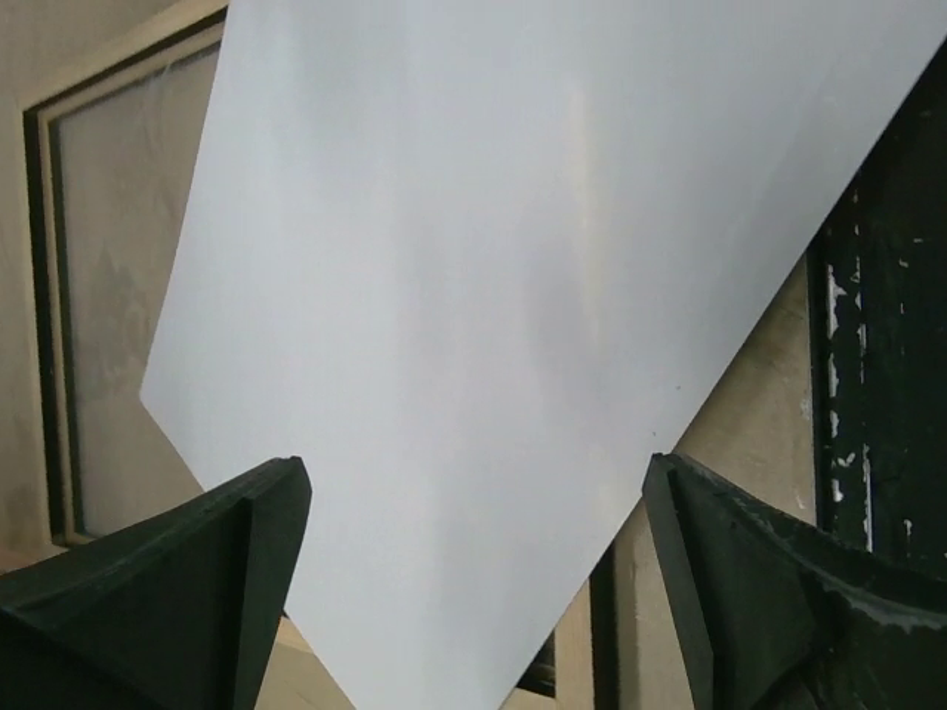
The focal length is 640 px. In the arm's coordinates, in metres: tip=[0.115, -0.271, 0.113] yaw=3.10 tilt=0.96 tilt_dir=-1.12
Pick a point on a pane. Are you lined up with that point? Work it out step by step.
Pane: at (130, 136)
Spot straight below the gripper: (641, 424)
Gap right in the picture ≈ -0.336 m
Gap up in the picture ≈ 0.159 m
Picture right, in the arm's axes = (cos(yaw), sin(yaw)) = (cos(3.10), sin(3.10)) = (-0.999, 0.042)
Picture up, in the arm's axes = (-sin(yaw), cos(yaw)) = (-0.042, -0.999)
Move = gap right × picture right + gap up × picture up = -0.336 × (-0.999, 0.042) + 0.159 × (-0.042, -0.999) = (0.329, -0.173) m
New position = tip + move = (0.115, -0.271) + (0.329, -0.173) = (0.444, -0.444) m
Distance to move = √(0.329² + (-0.173)²) = 0.372 m
Lined up (within 0.02 m)? 0.372 ≥ 0.02, so no
